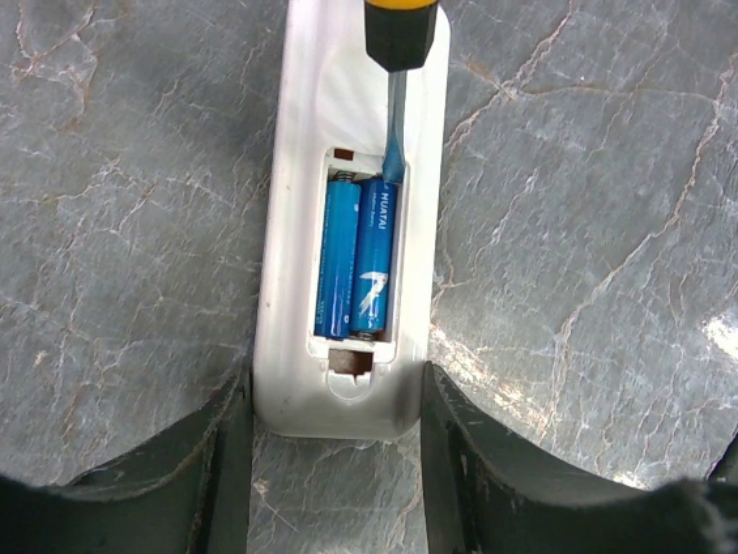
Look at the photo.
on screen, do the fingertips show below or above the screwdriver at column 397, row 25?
Below.

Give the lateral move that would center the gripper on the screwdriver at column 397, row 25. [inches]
Right 0.4 inches.

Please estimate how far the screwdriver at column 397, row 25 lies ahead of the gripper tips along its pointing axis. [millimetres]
About 11 millimetres.

